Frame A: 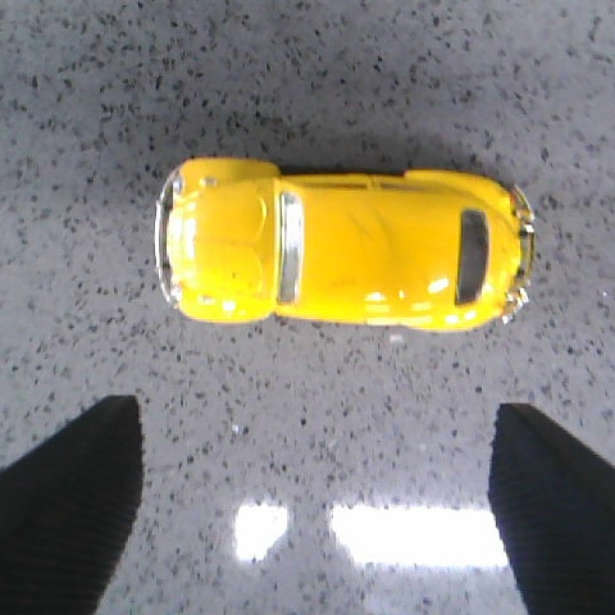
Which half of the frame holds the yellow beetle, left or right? right
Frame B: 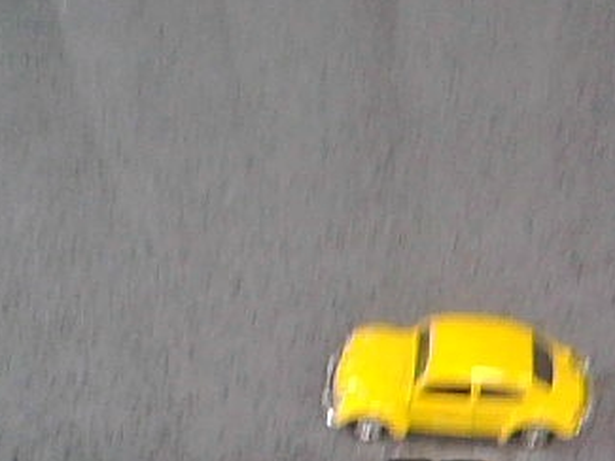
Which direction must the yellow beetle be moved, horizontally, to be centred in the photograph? left
